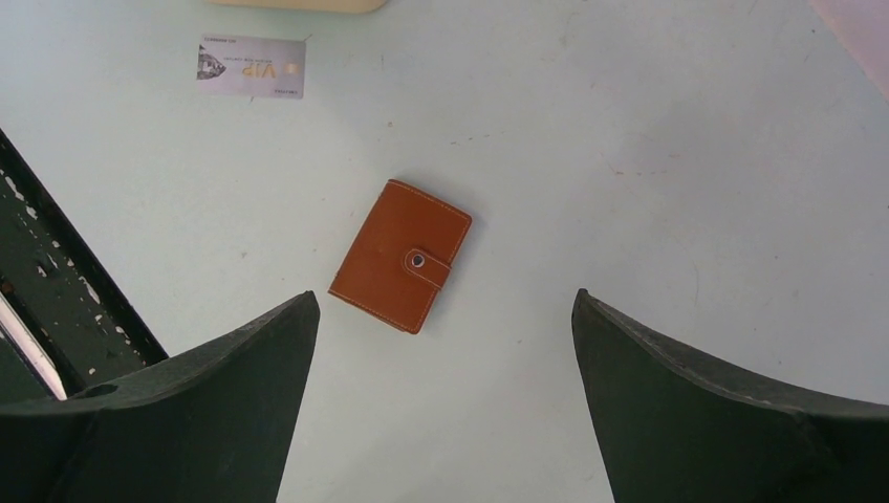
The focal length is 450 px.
### The whitish VIP credit card: nearer than 16 cm to the end effector's fingertips?
No.

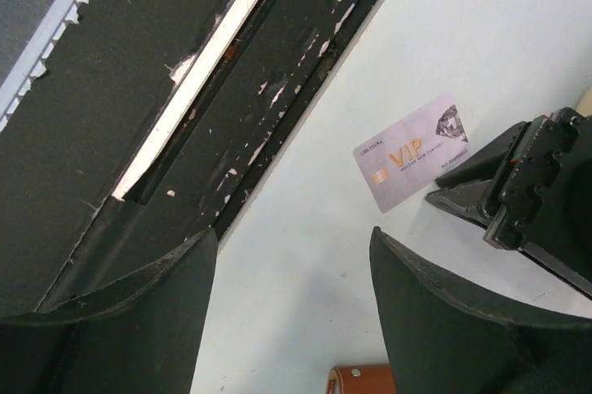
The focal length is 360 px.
### The whitish VIP credit card: nearer than 20 cm to the end effector's fingertips?
Yes.

